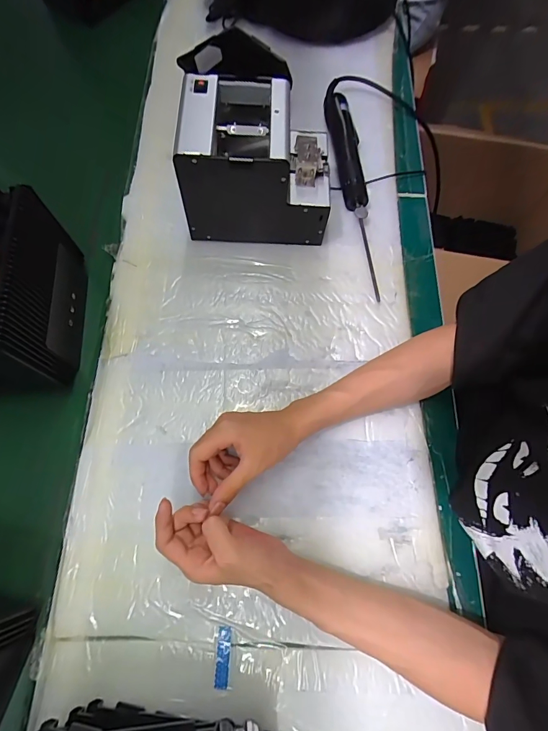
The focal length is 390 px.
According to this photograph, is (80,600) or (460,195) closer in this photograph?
(80,600)

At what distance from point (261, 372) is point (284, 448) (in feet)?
0.375

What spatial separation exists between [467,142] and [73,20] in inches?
38.12

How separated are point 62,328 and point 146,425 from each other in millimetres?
152

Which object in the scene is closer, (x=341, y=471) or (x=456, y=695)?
(x=456, y=695)

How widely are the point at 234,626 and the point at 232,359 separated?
28.1 cm

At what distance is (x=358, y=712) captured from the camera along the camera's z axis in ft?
1.178

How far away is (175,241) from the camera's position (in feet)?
1.753

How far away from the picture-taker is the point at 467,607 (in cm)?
40.1

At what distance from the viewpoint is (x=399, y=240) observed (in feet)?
1.810

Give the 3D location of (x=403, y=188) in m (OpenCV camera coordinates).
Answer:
(0.196, -0.269, 0.587)

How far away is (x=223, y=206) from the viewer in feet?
1.559

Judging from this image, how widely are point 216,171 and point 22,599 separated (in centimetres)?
49.1

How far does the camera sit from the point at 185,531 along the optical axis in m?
0.374

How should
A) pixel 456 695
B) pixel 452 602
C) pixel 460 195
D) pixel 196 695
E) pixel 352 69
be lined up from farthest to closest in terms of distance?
pixel 460 195 > pixel 352 69 > pixel 452 602 > pixel 196 695 > pixel 456 695

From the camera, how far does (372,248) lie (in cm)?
53.6

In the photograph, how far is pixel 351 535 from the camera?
0.413 meters

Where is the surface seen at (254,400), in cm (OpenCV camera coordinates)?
(-2.4, 4.1, 46.2)

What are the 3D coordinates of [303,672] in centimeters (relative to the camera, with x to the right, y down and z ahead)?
(2.8, 29.3, 37.0)

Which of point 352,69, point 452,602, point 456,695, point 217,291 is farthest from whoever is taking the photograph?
point 352,69

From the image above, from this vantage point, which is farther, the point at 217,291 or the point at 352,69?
the point at 352,69

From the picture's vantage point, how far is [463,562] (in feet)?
1.374

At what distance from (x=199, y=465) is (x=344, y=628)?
19.4 centimetres
